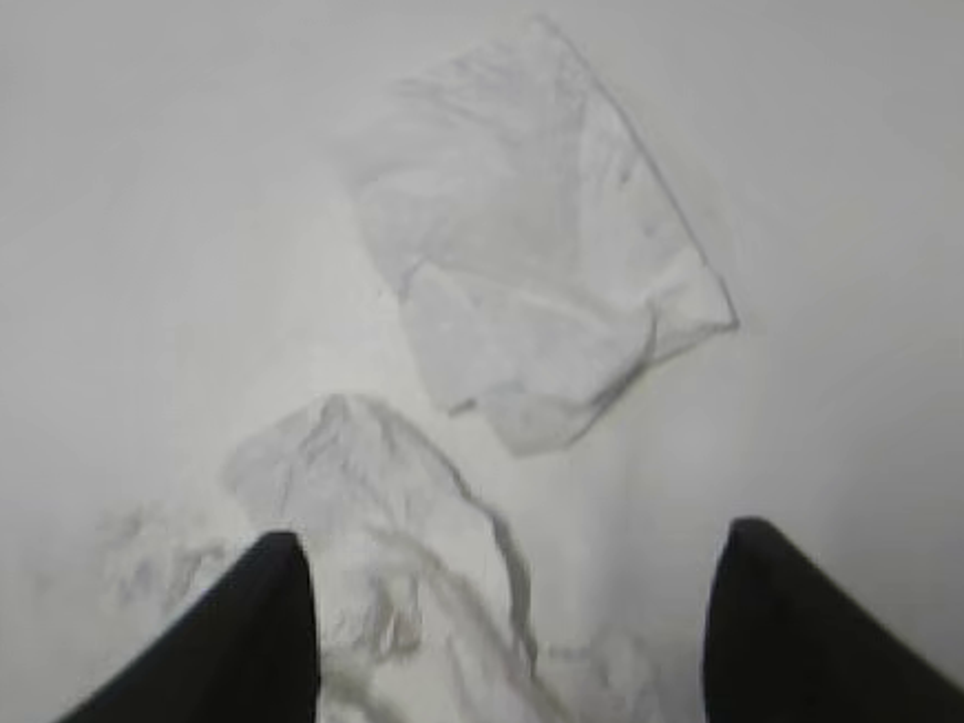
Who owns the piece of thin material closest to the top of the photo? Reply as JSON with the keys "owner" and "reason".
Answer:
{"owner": null, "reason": "The photo doesn't show who owns it."}
Q: how far are the fingertips from the wads at 500,321?
Answer:
14.3 cm
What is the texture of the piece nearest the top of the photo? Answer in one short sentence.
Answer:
It looks thin and lightly wrinkled, with some creases and folds.
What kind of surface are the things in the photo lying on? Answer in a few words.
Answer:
A plain, pale surface
